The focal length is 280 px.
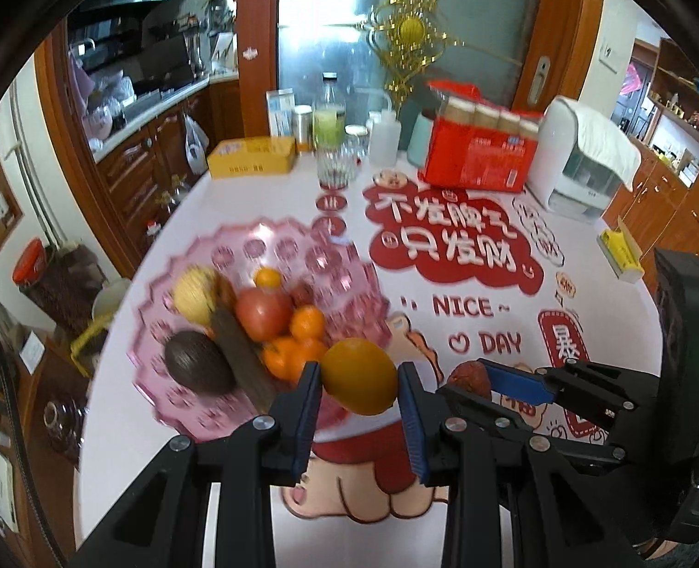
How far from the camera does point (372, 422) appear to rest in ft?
0.878

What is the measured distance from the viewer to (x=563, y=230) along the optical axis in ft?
1.754

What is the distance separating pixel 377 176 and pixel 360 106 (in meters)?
0.224

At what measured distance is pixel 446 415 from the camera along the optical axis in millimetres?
79

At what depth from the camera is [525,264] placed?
0.439 meters

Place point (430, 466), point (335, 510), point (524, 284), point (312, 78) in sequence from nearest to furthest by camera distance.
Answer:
point (430, 466)
point (335, 510)
point (524, 284)
point (312, 78)

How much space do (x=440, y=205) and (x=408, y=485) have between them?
47.9cm

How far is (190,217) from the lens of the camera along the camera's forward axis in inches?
18.04

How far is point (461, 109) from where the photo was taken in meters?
0.433

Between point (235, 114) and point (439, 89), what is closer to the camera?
point (439, 89)

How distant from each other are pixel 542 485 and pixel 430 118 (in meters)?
0.650

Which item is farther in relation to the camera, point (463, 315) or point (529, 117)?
point (529, 117)

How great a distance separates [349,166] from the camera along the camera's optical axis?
516 mm

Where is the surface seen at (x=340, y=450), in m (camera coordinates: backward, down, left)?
(-0.247, 0.165, 0.009)

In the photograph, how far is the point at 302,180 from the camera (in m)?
0.542

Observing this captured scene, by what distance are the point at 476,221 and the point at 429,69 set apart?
39.9 centimetres

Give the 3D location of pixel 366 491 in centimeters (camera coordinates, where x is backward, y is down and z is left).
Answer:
(-22.1, 20.0, -1.5)

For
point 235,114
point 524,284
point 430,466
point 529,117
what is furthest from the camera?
point 235,114

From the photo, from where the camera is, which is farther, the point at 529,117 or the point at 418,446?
the point at 529,117

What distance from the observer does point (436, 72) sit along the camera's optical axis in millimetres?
520

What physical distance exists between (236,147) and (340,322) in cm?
48.6

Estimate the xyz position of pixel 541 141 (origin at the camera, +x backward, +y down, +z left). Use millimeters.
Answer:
(-517, -364, -472)

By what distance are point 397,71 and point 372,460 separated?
2.473ft
